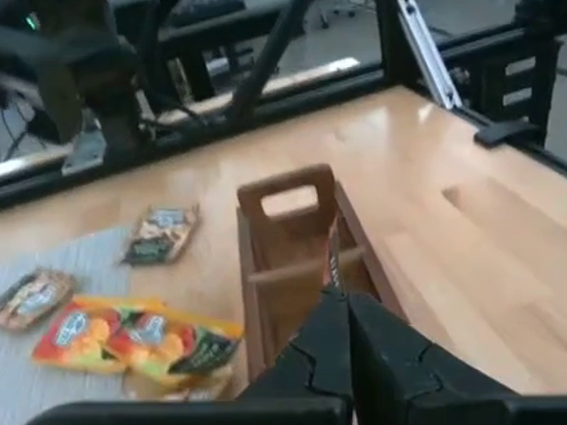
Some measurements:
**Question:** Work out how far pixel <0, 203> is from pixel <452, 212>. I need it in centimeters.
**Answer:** 50.3 cm

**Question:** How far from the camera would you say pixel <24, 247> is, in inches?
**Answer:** 17.4 in

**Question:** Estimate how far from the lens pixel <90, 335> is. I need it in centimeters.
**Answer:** 30.2 cm

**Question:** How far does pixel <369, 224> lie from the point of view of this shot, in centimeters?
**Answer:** 34.5 cm

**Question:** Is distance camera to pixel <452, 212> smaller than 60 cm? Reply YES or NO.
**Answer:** YES

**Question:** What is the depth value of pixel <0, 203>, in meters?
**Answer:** 0.523 m

